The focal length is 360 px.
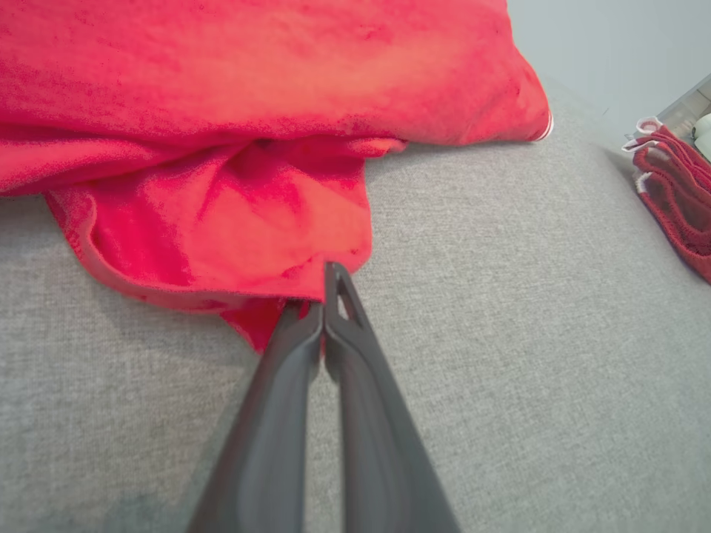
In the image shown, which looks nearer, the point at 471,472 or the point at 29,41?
the point at 29,41

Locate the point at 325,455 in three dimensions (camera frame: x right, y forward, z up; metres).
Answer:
(-0.009, 0.111, -0.058)

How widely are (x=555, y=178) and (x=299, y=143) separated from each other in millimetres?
223

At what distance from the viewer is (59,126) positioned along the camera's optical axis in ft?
0.269

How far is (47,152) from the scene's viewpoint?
81mm

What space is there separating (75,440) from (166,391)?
0.024 metres

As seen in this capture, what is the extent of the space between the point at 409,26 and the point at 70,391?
189 mm

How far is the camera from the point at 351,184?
6.14 inches

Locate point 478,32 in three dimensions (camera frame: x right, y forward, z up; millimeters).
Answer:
(67, 199, 128)

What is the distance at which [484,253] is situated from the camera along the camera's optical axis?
192 mm

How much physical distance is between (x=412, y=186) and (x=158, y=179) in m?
0.125

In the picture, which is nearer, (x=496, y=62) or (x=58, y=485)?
(x=58, y=485)

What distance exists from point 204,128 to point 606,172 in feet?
1.203

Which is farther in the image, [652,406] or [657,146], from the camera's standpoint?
[657,146]

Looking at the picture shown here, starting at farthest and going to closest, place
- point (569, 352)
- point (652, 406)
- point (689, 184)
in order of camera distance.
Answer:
point (689, 184) → point (652, 406) → point (569, 352)

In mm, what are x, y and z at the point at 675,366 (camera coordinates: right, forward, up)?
(197, 242, -62)

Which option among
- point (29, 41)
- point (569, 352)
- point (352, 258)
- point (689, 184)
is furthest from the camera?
point (689, 184)

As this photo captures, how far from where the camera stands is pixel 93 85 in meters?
0.082

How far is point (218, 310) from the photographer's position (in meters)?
0.108

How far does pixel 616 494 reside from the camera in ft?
0.562

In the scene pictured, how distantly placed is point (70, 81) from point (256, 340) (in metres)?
0.086

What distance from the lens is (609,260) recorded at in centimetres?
25.8

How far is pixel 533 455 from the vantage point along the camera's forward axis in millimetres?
154
